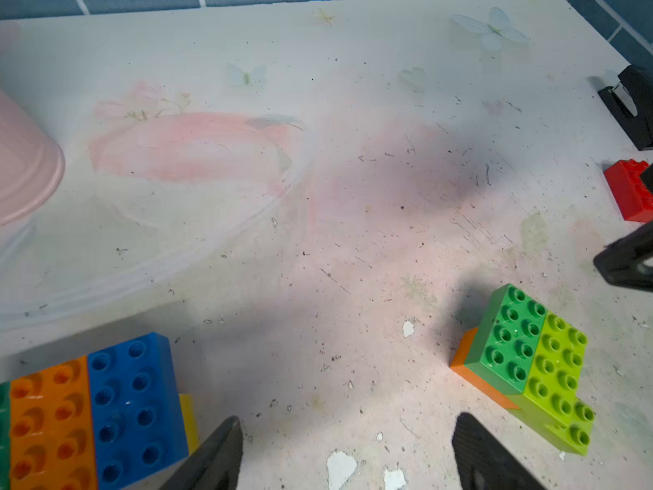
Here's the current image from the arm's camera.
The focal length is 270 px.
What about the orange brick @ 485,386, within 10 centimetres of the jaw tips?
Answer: No
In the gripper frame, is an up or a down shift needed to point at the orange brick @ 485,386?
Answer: Down
